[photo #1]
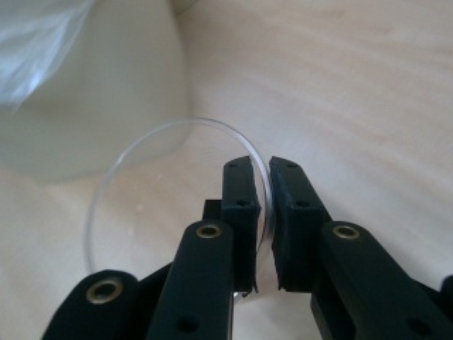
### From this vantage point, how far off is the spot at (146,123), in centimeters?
22.2 centimeters

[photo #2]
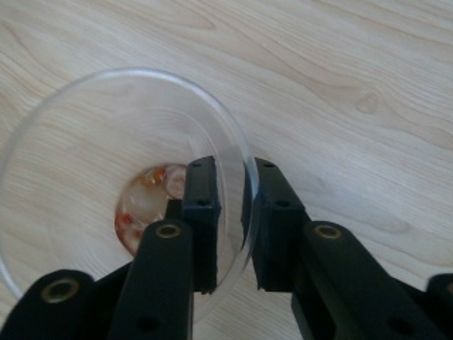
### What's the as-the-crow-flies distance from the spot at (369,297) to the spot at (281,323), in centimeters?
12.0 centimeters

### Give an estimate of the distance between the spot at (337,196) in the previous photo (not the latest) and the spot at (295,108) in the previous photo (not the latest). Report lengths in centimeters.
7.4 centimeters

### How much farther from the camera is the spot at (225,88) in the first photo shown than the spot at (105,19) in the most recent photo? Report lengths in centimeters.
6.0 centimeters

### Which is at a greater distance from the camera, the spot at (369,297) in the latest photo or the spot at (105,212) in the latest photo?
the spot at (105,212) in the latest photo

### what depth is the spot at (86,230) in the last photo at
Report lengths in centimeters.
16.3 centimeters

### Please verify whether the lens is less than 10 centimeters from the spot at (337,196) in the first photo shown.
no

